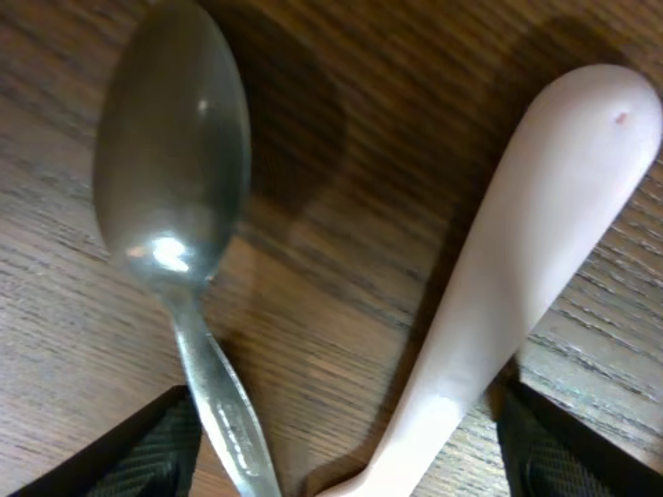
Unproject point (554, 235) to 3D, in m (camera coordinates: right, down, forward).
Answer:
(0.039, -0.002, 0.076)

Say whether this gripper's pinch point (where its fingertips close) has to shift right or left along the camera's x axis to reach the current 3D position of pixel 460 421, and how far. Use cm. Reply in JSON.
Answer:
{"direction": "right", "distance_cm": 2.4}

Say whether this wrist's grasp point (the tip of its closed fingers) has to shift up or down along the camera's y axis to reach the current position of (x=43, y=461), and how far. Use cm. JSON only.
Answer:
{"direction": "down", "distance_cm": 1.8}

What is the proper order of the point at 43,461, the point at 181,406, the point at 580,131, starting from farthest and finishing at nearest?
the point at 43,461
the point at 181,406
the point at 580,131

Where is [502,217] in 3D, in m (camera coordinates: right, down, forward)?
(0.029, -0.005, 0.076)

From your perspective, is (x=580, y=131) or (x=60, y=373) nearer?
(x=580, y=131)

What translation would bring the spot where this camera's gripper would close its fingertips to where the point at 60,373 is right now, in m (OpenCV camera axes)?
(-0.063, -0.007, 0.005)

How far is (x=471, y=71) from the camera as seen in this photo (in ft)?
0.23

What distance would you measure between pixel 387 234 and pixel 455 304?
0.74 inches

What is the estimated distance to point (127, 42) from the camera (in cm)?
7.2

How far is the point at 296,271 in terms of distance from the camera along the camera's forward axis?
86mm

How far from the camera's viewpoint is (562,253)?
7.7 cm

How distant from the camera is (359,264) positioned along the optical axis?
0.08m

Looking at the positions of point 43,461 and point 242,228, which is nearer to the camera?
point 242,228

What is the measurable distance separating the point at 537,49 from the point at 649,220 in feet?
0.12

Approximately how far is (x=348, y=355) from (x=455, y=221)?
0.115 feet

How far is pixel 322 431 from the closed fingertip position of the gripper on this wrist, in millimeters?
11

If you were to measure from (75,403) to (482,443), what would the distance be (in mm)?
92

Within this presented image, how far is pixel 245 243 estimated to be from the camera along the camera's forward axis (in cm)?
8.4

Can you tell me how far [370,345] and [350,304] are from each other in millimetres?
10

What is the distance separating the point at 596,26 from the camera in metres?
0.07

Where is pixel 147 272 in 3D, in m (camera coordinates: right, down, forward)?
(-0.028, 0.004, 0.069)

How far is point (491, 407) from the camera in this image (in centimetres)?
9.5

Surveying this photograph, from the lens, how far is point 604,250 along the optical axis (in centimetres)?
7.9

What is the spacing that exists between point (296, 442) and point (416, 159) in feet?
0.23

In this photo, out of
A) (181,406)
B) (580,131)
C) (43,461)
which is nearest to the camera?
(580,131)

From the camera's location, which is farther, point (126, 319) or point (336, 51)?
point (126, 319)
